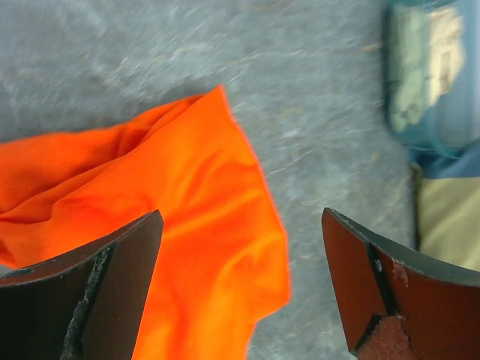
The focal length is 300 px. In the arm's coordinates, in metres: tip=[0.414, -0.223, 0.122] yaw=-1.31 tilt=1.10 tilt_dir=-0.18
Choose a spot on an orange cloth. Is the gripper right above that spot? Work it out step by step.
Orange cloth: at (181, 160)
Spot straight below the gripper: (170, 212)
Error right in the image ≈ 0.007 m
Error up in the image ≈ 0.037 m
Image right, in the arm's axes = (cos(yaw), sin(yaw)) = (cos(-1.31), sin(-1.31)) = (0.258, -0.966)
Image up, in the arm's axes = (-sin(yaw), cos(yaw)) = (0.966, 0.258)
Move = error right × image right + error up × image up = 0.007 × (0.258, -0.966) + 0.037 × (0.966, 0.258) = (0.038, 0.003) m
New position = tip + move = (0.414, -0.223) + (0.038, 0.003) = (0.452, -0.220) m
Distance to move = √(0.038² + 0.003²) = 0.038 m
Lined up (within 0.02 m)? 0.038 ≥ 0.02, so no
